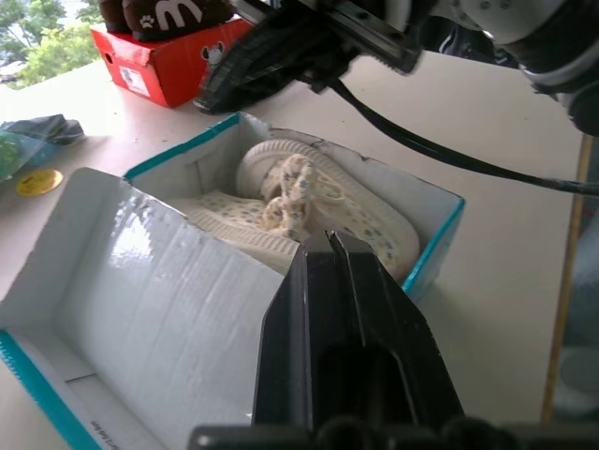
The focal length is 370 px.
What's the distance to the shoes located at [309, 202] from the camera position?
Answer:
26.0 cm
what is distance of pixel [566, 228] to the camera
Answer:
34.5 cm
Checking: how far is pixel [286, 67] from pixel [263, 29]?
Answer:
1.9 cm
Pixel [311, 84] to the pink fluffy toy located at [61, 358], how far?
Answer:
not found
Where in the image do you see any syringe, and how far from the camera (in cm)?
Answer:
can't see any syringe
